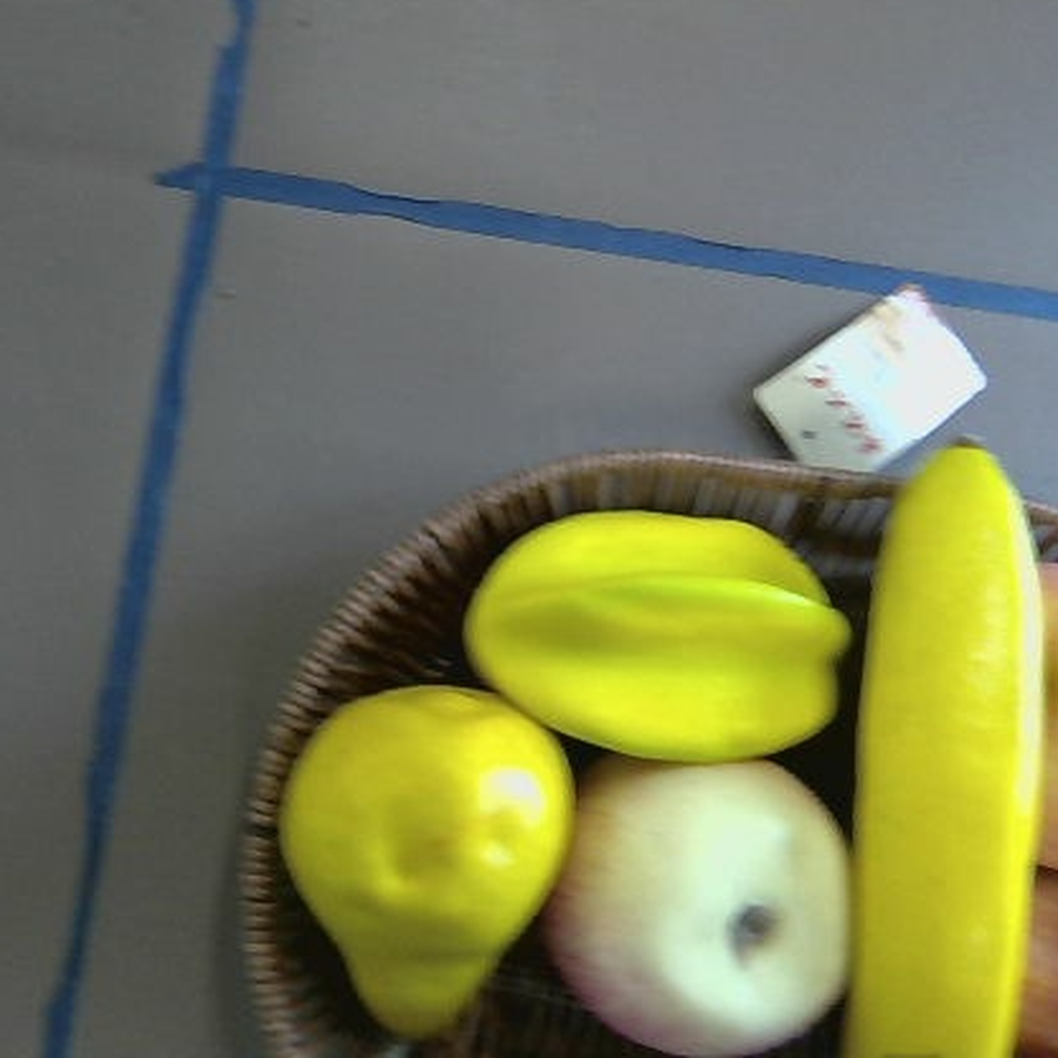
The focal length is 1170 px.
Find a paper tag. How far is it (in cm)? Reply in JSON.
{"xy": [858, 399], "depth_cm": 38.1}
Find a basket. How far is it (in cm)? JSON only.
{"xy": [389, 633], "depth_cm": 33.4}
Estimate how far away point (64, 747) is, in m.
0.35
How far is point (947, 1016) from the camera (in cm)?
26.4
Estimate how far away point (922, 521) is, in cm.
30.5
